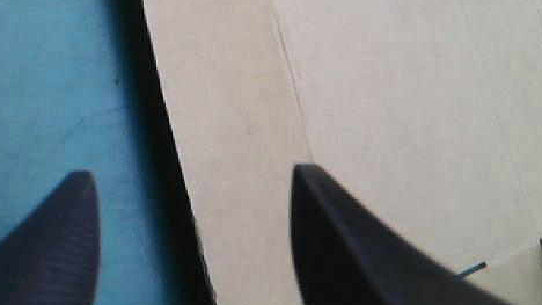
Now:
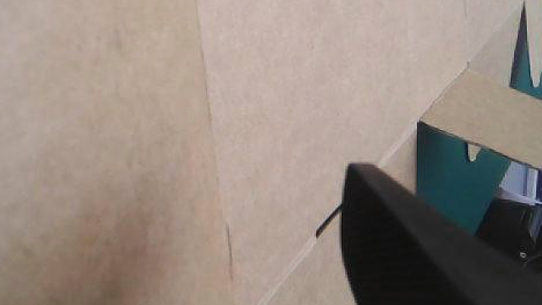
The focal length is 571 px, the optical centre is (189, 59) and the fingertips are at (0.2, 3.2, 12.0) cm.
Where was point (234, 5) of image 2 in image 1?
[329, 130]
